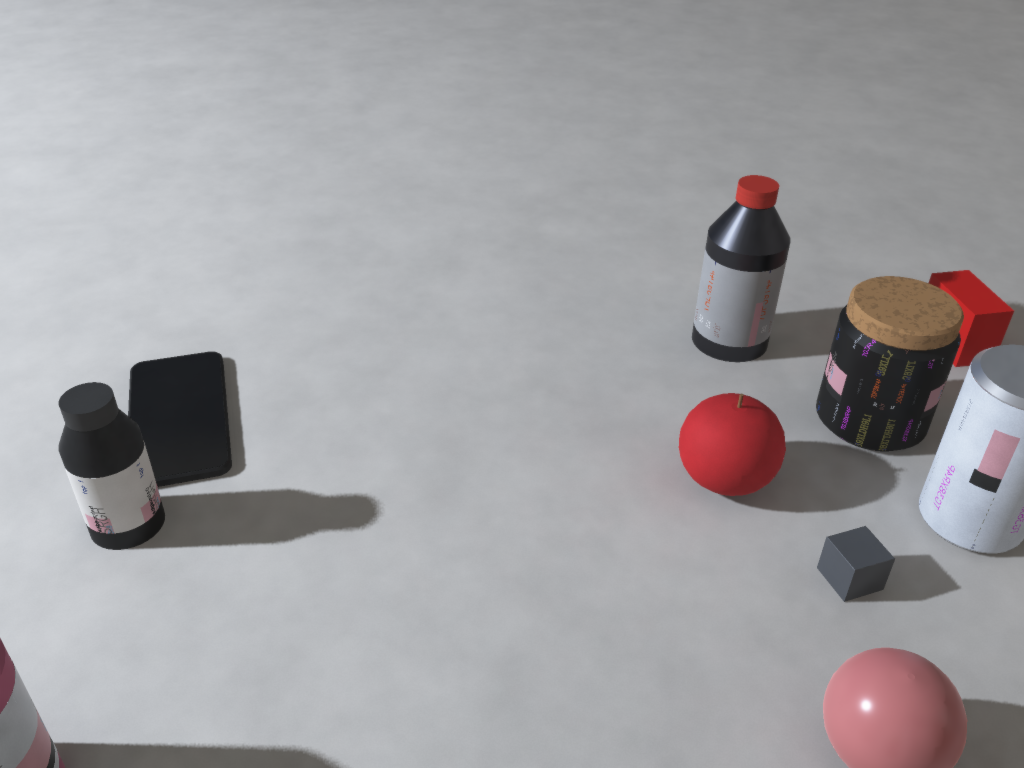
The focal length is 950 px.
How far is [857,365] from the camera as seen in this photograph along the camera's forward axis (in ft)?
2.123

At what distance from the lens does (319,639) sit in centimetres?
54.5

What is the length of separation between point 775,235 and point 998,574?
279 mm

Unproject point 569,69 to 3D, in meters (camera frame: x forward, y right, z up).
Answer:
(1.303, 0.079, 0.433)

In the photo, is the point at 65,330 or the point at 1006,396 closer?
the point at 1006,396

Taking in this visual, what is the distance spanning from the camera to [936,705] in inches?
17.47

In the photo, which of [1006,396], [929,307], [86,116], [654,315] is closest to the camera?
[1006,396]

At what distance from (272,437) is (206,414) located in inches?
2.08

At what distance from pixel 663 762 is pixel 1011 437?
10.74 inches

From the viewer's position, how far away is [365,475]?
2.146 ft

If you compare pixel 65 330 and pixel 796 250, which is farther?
pixel 796 250

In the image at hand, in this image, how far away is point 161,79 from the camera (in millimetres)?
1252

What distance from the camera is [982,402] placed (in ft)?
1.808

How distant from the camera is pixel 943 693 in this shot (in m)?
0.449

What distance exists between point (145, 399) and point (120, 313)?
142 mm

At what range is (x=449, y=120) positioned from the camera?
115.4 cm

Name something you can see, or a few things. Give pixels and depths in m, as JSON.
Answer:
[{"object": "block", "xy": [855, 563], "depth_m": 0.559}, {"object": "phone", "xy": [182, 416], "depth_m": 0.689}]

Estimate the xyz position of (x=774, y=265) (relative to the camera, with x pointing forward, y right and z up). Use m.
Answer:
(0.715, 0.198, 0.090)
